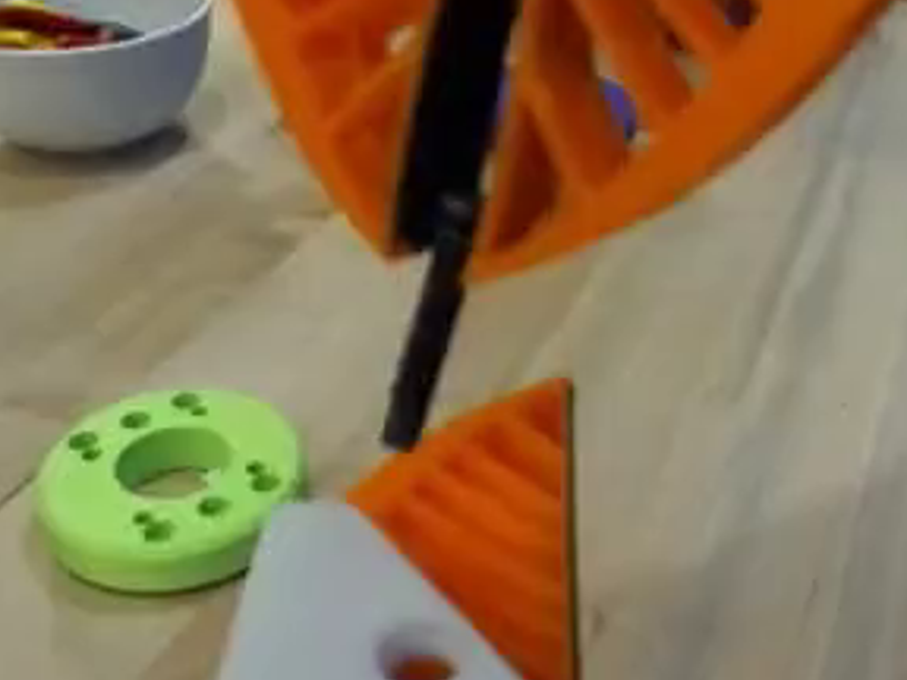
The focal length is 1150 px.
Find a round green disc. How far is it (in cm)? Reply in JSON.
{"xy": [165, 480], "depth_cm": 41.2}
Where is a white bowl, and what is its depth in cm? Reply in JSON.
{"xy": [64, 99], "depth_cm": 56.6}
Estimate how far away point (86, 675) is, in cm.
34.5
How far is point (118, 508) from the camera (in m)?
0.374
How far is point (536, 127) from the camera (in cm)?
13.7
